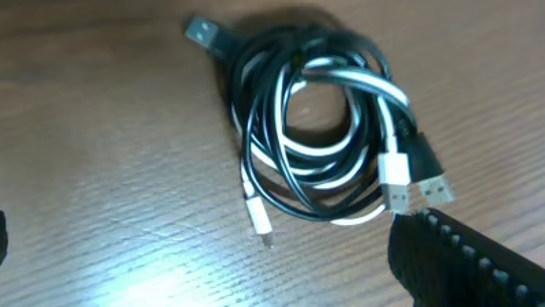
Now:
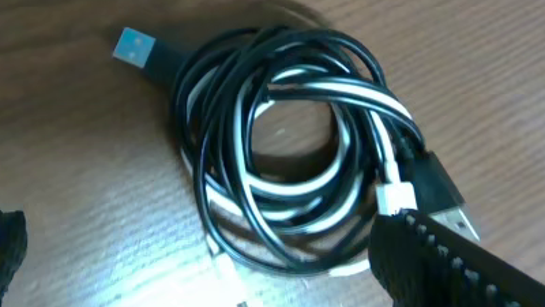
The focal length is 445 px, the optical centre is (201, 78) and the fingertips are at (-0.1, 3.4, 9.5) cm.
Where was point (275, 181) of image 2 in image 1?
[303, 144]
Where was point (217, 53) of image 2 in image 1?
[264, 42]
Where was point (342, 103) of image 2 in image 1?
[356, 88]
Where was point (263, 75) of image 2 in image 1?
[299, 62]
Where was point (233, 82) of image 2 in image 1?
[276, 65]
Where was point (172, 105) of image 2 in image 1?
[228, 78]
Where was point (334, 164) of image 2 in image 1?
[347, 136]
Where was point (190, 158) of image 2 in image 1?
[240, 120]
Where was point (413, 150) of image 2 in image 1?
[408, 129]
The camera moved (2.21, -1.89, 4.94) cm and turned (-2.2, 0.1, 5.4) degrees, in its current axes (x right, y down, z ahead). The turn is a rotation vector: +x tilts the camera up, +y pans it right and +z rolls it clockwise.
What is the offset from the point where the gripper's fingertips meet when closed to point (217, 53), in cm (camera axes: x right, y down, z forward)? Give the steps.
In image 1: (264, 42)
Lens distortion: small
With the camera's turn undone = (264, 42) rotated by (2.2, -0.1, -5.4) degrees = (259, 19)
Parallax in x = 259 - 217 = 42 px
Pixels from centre = 259 - 201 = 58 px
Depth = (focal length · move right - pixels from centre · move ahead) / parallax = (445 · 2.21 - 58 · 4.94) / 42 = (983.45 - 286.52) / 42 = 696.93 / 42 = 16.6 cm
Right of the camera = (x - centre x) · depth / focal length = (217 - 201) · 16.6 / 445 = 0.6 cm
Down from the camera = (y - centre y) · depth / focal length = (53 - 78) · 16.6 / 445 = -0.9 cm
Offset = (right, down, depth) - fingertips = (0.6, -0.9, 16.6) - (-0.1, 3.4, 9.5) = (0.7, -4.3, 7.1) cm
Would the fingertips close on that exact spot? no
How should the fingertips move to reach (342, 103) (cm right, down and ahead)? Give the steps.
In image 1: (356, 88)
Lens distortion: small
With the camera's turn undone = (356, 88) rotated by (2.2, -0.1, -5.4) degrees = (355, 56)
Parallax in y = 56 - 103 = -47 px
Pixels from centre = 56 - 78 = -22 px
Depth = (focal length · move down - pixels from centre · move ahead) / parallax = (445 · (-1.89) - (-22) · 4.94) / (-47) = (-841.05 - (-108.68)) / (-47) = -732.37 / (-47) = 15.6 cm
Right of the camera = (x - centre x) · depth / focal length = (342 - 201) · 15.6 / 445 = 4.9 cm
Down from the camera = (y - centre y) · depth / focal length = (103 - 78) · 15.6 / 445 = 0.9 cm
Offset = (right, down, depth) - fingertips = (4.9, 0.9, 15.6) - (-0.1, 3.4, 9.5) = (5.0, -2.5, 6.1) cm
Would the fingertips close on that exact spot? no
